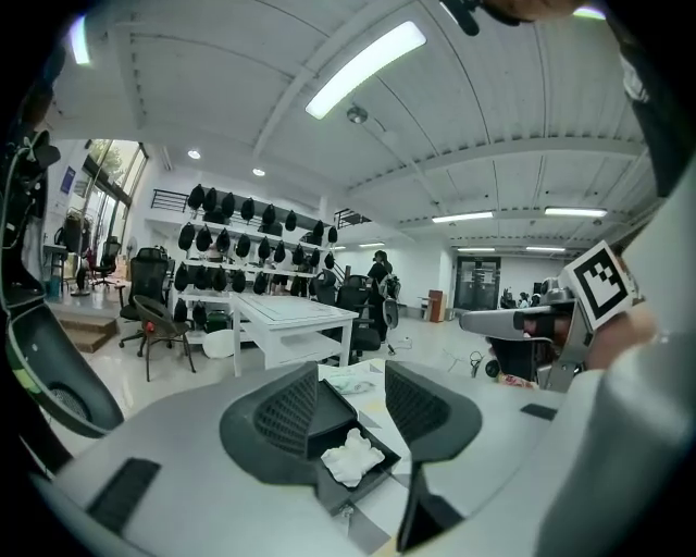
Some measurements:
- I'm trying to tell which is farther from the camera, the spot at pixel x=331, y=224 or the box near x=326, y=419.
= spot at pixel x=331, y=224
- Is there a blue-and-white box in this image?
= no
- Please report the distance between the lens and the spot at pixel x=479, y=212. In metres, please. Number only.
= 2.44
